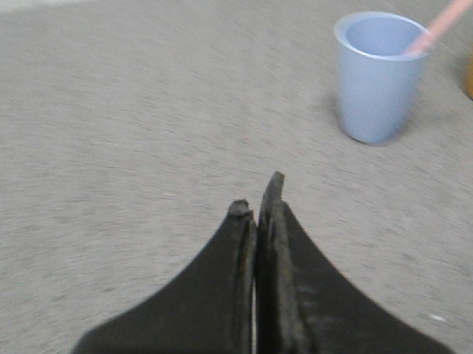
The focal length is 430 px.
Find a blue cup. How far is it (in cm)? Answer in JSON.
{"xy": [379, 75], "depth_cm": 35.8}
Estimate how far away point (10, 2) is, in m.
0.641
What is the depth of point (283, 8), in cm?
64.8
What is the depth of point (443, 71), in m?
0.518
